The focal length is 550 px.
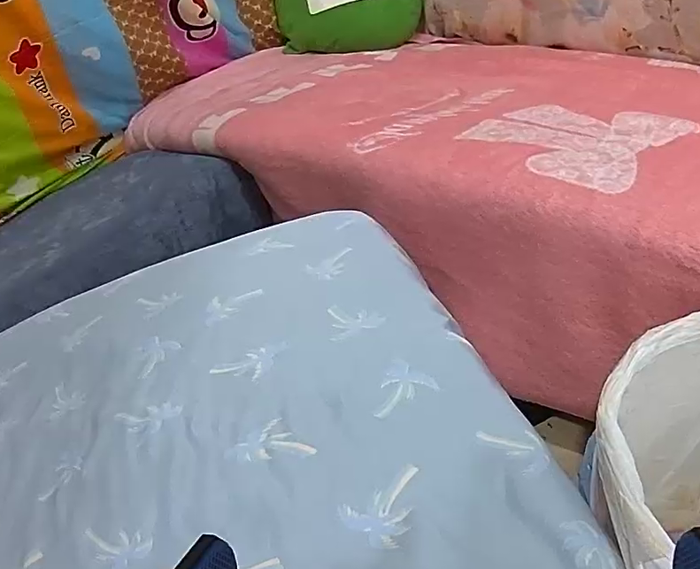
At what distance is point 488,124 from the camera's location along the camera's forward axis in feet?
2.03

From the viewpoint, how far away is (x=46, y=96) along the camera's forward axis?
0.91 metres

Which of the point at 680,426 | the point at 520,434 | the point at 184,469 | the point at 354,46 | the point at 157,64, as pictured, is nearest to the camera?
the point at 520,434

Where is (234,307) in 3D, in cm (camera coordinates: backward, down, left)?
(-46.5, 1.8, 10.0)

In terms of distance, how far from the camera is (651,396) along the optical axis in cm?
32.2

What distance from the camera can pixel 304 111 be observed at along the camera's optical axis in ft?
2.61

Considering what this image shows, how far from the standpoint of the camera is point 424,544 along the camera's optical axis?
0.24 m

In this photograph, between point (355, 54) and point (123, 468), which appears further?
point (355, 54)

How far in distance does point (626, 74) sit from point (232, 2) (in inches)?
34.53

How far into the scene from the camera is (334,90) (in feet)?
2.89

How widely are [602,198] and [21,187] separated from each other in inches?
40.54

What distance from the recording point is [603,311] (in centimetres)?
43.5

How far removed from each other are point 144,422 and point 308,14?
3.697 ft

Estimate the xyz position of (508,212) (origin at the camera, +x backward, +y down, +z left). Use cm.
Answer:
(-47.8, -6.8, -14.1)

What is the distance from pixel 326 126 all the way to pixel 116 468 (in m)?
0.51

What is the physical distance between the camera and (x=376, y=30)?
121.0 centimetres

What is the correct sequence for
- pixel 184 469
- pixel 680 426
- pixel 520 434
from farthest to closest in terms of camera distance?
pixel 680 426 > pixel 184 469 > pixel 520 434

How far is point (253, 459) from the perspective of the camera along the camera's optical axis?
317 millimetres

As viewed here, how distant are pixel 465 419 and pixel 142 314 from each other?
323mm

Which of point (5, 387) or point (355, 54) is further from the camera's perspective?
point (355, 54)

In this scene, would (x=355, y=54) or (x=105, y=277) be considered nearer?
(x=105, y=277)

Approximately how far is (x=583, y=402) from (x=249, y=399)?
1.054ft

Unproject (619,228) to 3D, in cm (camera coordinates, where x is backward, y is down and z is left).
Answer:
(-40.5, -5.2, -21.6)
